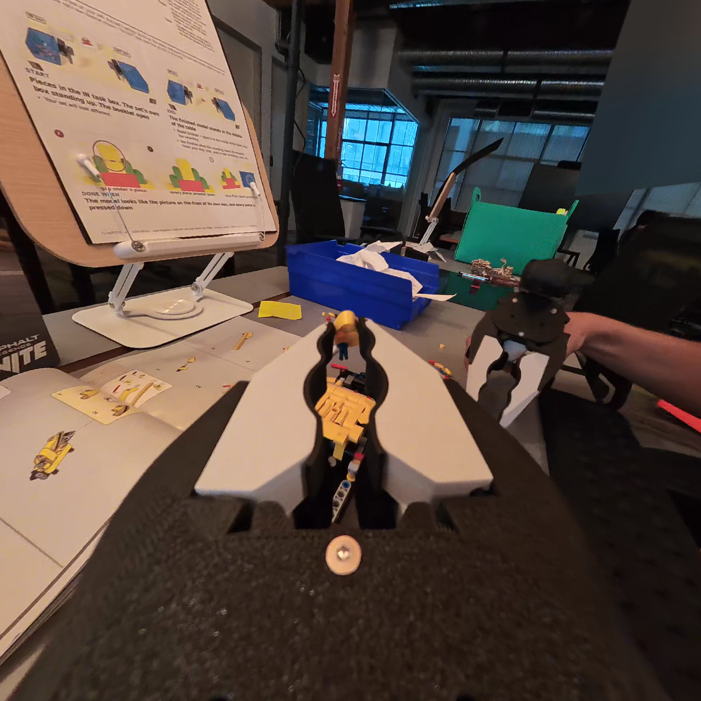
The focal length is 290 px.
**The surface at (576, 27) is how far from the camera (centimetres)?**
366.8 cm

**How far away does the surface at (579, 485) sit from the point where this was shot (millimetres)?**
268 mm

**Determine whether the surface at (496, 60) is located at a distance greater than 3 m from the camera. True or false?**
True

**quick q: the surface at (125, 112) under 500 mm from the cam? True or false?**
True

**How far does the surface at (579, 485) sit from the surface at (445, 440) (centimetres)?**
28.6 cm

